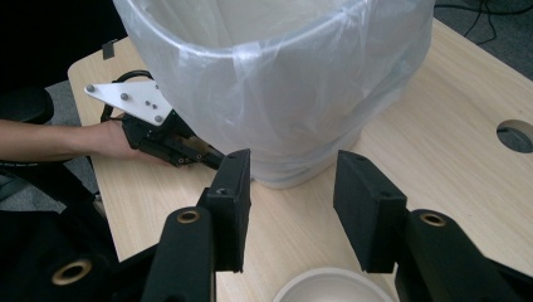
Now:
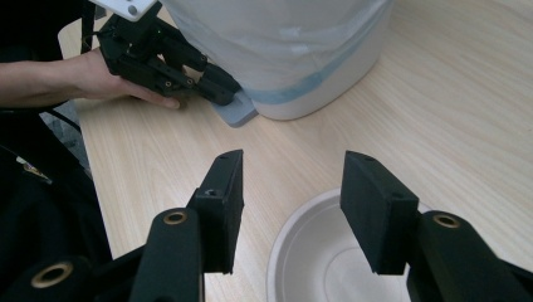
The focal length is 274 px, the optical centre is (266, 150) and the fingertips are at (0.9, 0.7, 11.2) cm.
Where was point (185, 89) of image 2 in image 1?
[195, 163]
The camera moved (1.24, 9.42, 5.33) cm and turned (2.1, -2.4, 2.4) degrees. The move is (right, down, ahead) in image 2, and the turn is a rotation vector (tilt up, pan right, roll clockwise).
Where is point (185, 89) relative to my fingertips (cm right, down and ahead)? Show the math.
Match in image 1: (195, 163)
Lens distortion: small
With the camera's turn undone = (195, 163) rotated by (-2.1, 2.4, -2.4) degrees = (208, 176)
Shift in y = 176 - 89 = 87 px
Pixels from centre = 176 - 150 = 26 px
Depth = (focal length · move down - pixels from centre · move ahead) / shift = (274 · 9.42 - 26 · 5.33) / 87 = (2581.08 - 138.58) / 87 = 2442.5 / 87 = 28.1 cm
Right of the camera = (x - centre x) · depth / focal length = (185 - 266) · 28.1 / 274 = -8.3 cm
Down from the camera = (y - centre y) · depth / focal length = (89 - 150) · 28.1 / 274 = -6.3 cm
From the fingertips = (right, down, depth) - fingertips = (-8.3, -6.3, 28.1) - (0.9, 0.7, 11.2) = (-9.2, -7.0, 16.9) cm
Between the fingers? no
